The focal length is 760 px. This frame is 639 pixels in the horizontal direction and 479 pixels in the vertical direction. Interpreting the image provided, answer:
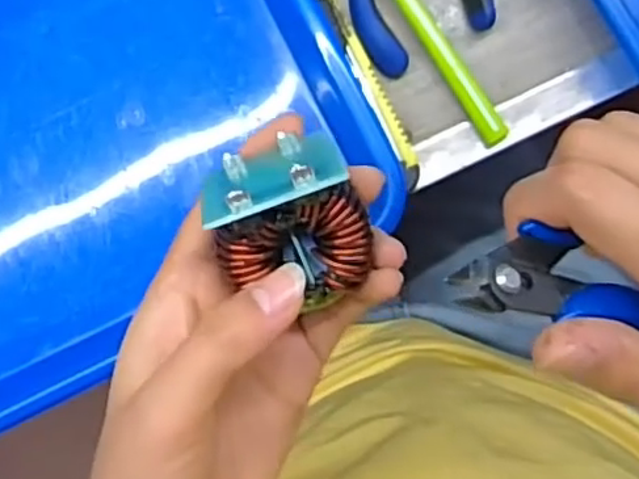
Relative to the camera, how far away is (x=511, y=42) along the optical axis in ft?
1.208

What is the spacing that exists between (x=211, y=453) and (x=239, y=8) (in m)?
0.219

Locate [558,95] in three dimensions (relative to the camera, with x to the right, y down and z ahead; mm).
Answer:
(113, -71, 367)

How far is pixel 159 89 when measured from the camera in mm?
364

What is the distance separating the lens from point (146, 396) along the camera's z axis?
8.41 inches

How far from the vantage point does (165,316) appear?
9.27 inches

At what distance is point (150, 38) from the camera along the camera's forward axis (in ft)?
1.196

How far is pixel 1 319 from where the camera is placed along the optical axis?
0.370 m

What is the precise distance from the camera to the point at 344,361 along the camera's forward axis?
46.4 centimetres

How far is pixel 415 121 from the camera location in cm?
36.9

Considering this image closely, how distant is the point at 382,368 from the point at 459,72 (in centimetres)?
16.9

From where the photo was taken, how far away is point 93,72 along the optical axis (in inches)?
14.36

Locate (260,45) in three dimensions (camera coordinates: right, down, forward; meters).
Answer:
(-0.030, -0.097, 0.365)

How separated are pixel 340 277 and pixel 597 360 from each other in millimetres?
79

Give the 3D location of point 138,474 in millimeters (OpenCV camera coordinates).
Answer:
(-50, 63, 219)
